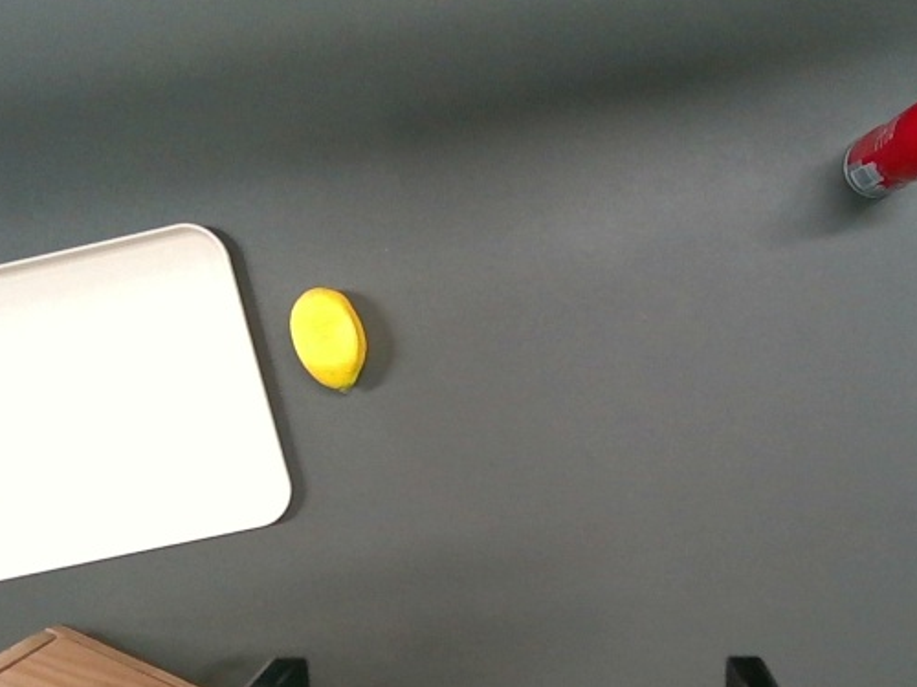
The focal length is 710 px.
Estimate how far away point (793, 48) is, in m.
0.576
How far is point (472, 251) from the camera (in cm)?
60.2
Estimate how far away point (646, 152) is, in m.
0.590
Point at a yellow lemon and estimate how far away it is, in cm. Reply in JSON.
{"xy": [329, 334], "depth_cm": 57.4}
